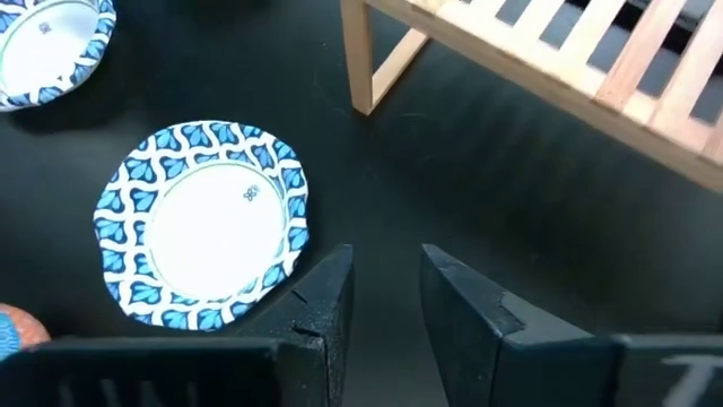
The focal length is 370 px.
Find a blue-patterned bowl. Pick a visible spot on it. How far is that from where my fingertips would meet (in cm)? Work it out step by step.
Where the fingertips would meet: pixel (396, 264), depth ≈ 10.9 cm
Blue-patterned bowl: pixel (199, 216), depth ≈ 34.7 cm
Ahead = object depth − fingertip depth = 34.7 − 10.9 = 23.8 cm
Right of the fingertips ≈ -16.3 cm
Down from the fingertips ≈ -0.4 cm
Distance = √(ahead² + right² + down²) = √(23.8² + (-16.3)² + (-0.4)²) = 28.8 cm
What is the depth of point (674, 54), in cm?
36.6
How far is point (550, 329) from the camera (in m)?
0.060
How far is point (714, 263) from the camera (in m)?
0.312
